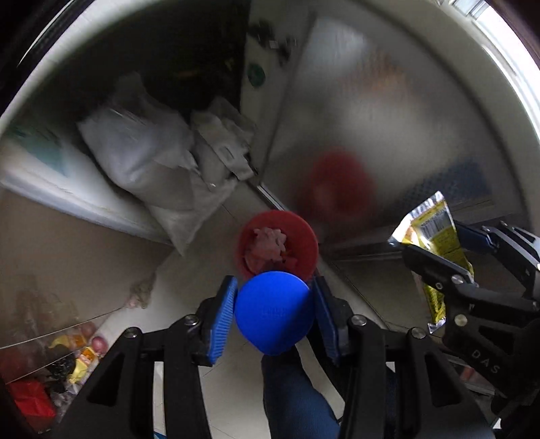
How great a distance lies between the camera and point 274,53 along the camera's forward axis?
0.729 ft

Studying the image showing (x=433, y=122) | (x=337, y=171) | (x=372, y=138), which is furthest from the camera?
(x=337, y=171)

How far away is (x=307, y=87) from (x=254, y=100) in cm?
15.1

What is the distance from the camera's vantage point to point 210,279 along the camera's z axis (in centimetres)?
72.6

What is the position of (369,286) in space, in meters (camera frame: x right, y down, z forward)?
(0.325, 0.206, 0.624)

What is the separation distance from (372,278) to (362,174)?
0.38 m

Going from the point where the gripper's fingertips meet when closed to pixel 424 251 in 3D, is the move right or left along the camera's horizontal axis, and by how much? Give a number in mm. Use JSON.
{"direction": "right", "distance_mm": 90}

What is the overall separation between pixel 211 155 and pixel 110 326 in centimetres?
83.2

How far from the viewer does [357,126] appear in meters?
0.25

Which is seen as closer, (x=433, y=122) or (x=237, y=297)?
(x=237, y=297)

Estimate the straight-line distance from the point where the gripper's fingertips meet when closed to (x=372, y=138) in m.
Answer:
0.24

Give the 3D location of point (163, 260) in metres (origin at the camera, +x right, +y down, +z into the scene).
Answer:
(-0.403, 0.126, 0.676)

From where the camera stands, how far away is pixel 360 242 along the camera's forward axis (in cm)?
47.2

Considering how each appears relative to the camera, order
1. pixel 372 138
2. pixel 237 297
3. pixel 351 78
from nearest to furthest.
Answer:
pixel 237 297
pixel 351 78
pixel 372 138

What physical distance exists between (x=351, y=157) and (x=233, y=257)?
22.52 inches

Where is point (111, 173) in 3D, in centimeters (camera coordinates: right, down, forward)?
(-30.1, -9.7, 28.6)

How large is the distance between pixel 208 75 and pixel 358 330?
0.49 m

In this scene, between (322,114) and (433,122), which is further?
(322,114)

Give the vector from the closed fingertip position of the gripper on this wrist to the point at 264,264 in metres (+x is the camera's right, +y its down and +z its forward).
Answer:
(-0.030, 0.094, 0.552)

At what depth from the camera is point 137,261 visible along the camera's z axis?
1.534 feet

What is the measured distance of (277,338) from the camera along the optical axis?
0.302ft

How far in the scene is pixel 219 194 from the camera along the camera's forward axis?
2.063 feet

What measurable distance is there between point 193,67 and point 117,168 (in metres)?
0.25

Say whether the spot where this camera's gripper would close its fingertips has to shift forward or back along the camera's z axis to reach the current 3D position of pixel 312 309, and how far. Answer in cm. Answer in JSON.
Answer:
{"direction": "back", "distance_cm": 2.8}

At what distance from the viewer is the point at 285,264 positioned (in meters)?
0.69

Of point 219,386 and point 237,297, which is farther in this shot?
point 219,386

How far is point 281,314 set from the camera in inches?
3.81
